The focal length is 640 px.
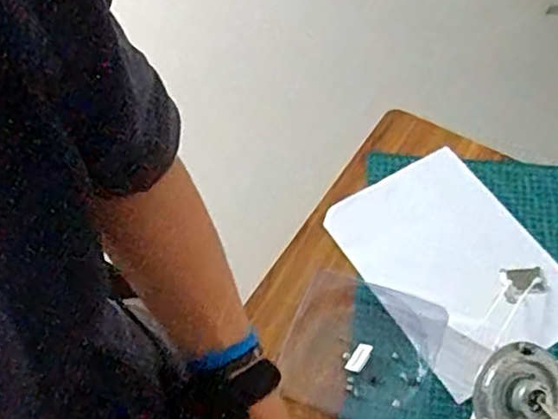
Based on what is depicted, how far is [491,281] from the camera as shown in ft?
2.49

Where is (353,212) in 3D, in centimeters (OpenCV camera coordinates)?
(9.6, 0.4, 82.5)

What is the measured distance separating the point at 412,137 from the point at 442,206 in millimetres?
124

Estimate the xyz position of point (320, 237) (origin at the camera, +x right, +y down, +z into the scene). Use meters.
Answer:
(0.053, 0.036, 0.811)

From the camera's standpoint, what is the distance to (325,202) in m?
0.83

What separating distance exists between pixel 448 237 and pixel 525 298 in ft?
0.38

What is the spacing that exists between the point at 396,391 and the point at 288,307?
159 millimetres

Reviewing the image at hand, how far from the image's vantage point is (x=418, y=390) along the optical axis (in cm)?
69.3

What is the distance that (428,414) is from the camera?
0.68 meters

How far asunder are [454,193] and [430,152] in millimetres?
67

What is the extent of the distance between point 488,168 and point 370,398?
1.162 feet

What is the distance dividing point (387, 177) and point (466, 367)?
10.48 inches

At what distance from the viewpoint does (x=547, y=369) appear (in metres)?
0.64

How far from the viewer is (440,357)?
0.71 meters

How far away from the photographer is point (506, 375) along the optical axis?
0.64 metres

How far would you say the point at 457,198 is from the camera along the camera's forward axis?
2.694 feet

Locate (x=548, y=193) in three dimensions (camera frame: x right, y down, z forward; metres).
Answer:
(0.342, -0.018, 0.824)

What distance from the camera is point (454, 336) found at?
72.7 cm
